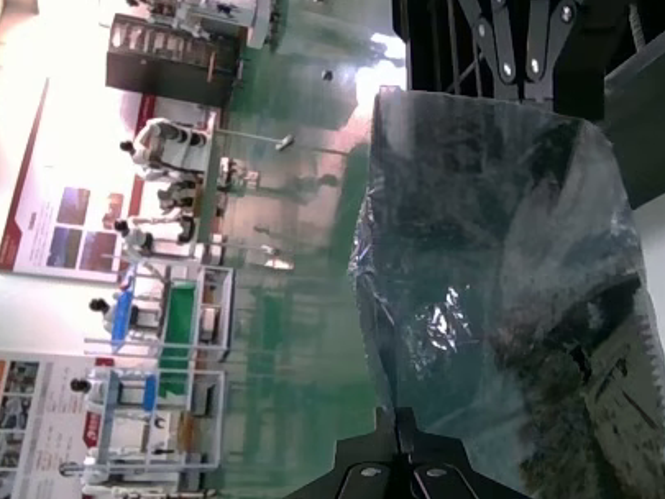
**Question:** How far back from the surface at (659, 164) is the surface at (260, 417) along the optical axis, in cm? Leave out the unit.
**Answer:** 464

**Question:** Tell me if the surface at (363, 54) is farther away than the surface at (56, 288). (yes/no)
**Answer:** no

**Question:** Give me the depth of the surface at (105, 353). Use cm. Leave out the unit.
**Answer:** 727

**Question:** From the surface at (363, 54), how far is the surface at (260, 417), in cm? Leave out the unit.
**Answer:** 289

